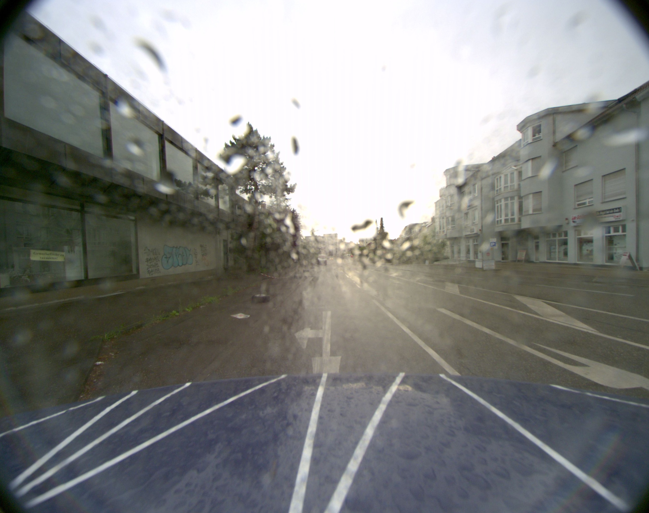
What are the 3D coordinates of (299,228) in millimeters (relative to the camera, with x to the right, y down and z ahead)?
(-3476, -4127, 30412)

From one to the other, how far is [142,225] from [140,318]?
20.7 ft

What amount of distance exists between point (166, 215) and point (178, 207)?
699 millimetres

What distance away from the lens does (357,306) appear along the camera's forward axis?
761cm

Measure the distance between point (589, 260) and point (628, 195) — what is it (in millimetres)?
4870

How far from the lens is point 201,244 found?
15.1 m

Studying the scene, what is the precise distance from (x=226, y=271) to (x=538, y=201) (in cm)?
2561

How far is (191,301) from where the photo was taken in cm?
818

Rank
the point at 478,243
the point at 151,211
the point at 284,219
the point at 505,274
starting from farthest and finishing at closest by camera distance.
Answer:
the point at 284,219
the point at 478,243
the point at 505,274
the point at 151,211

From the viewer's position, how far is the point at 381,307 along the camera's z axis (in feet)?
23.8

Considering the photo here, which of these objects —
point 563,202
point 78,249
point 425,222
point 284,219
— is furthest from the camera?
point 425,222

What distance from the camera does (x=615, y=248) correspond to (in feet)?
46.6

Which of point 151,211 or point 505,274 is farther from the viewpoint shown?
point 505,274

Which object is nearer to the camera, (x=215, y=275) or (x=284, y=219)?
(x=215, y=275)

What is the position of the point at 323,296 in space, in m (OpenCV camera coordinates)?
(-0.11, 1.60, 9.65)

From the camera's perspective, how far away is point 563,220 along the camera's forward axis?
17.5 meters

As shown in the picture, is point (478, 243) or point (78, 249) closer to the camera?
point (78, 249)

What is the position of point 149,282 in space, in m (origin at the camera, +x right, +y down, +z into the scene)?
(-8.22, 1.07, 10.62)

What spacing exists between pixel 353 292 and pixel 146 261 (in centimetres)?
962

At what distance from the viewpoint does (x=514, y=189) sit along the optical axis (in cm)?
2054

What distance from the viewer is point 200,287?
1185 cm

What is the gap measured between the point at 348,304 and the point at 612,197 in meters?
18.7

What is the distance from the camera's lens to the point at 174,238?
12.5 metres
